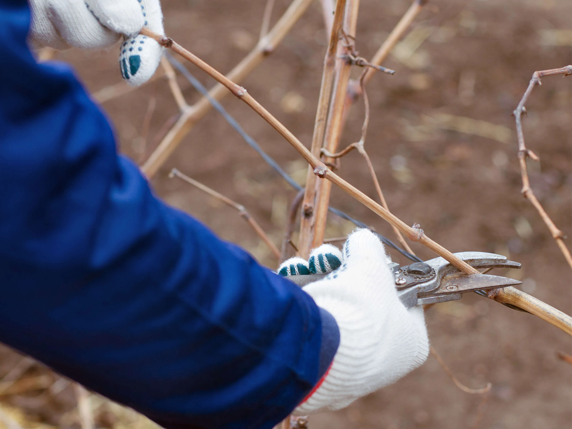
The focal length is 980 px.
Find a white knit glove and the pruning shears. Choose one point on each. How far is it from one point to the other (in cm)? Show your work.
White knit glove: pixel (365, 326), depth ≈ 71.7 cm
Pruning shears: pixel (438, 278), depth ≈ 76.0 cm
Gap in the image plane ≈ 7.1 cm
Depth gap = 76.0 − 71.7 = 4.3 cm
Distance = √(gap in the image plane² + depth gap²) = √(7.1² + 4.3²) = 8.3 cm
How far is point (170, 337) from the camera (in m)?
0.625
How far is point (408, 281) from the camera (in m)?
0.759
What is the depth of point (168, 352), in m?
0.628
